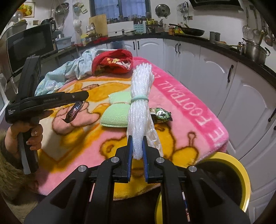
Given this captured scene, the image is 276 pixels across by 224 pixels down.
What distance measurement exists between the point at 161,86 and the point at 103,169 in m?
0.352

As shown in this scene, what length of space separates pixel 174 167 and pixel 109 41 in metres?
1.578

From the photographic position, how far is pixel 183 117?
9.98 inches

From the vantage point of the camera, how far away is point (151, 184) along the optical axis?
0.505ft

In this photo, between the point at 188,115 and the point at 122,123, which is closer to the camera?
the point at 122,123

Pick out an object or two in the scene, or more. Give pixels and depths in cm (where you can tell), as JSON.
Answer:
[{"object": "blanket", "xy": [198, 106], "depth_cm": 27.9}, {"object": "crumpled green wrapper", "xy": [161, 115], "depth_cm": 24.0}, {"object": "yellow bin", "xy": [241, 176]}]

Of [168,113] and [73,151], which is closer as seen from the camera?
[73,151]

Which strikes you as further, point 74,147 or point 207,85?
point 207,85

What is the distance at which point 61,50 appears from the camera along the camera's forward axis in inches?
29.82

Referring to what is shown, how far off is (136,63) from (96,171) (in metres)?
0.639

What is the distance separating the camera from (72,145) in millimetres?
210

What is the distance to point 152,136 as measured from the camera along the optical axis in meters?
0.115

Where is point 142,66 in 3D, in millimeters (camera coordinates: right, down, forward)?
(8, -71, 148)

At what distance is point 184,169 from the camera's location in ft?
0.226

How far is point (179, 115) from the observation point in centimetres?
26.0

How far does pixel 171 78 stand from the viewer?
1.401 ft

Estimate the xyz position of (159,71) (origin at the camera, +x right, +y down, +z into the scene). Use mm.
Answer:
(112, -206, 488)

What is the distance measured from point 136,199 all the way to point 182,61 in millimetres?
1258
